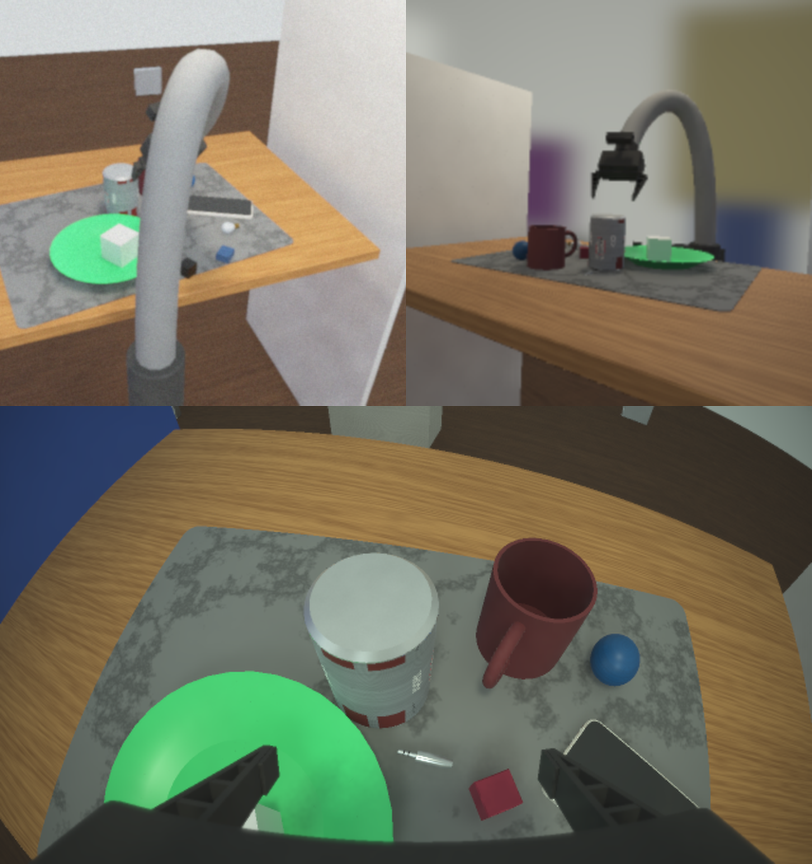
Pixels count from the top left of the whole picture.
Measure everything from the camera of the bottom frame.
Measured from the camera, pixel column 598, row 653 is 28.0 centimeters away.
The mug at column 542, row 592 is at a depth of 31.5 centimeters.
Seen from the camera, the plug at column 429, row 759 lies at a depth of 26.0 centimeters.
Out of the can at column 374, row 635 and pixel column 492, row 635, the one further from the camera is pixel column 492, row 635.
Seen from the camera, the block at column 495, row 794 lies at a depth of 23.0 centimeters.
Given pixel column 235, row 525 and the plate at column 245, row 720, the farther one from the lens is pixel column 235, row 525.
